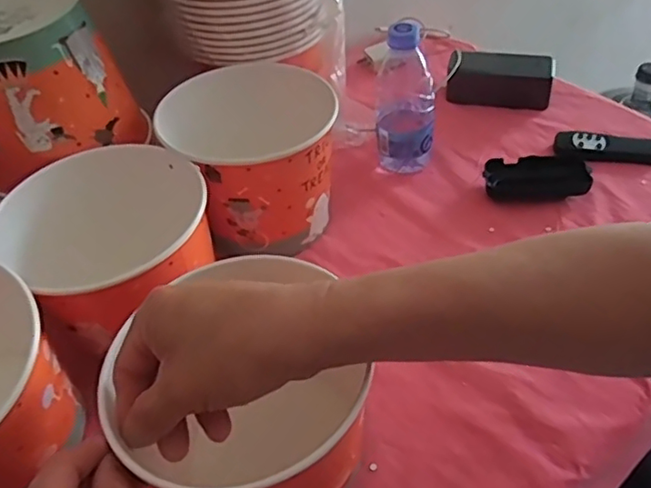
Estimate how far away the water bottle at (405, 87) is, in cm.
64.0
